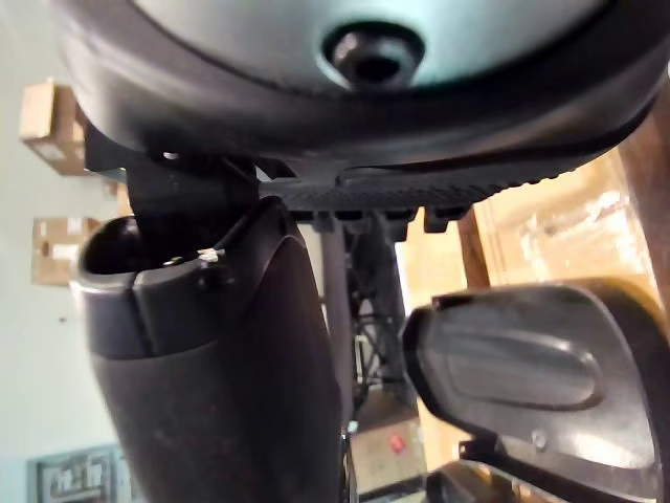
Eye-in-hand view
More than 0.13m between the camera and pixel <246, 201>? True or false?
false

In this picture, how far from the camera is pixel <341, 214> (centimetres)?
10.5

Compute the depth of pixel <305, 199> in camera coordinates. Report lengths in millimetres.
91

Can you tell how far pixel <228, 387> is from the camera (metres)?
0.059

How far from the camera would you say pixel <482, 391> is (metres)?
0.281

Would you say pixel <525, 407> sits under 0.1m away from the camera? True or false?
false

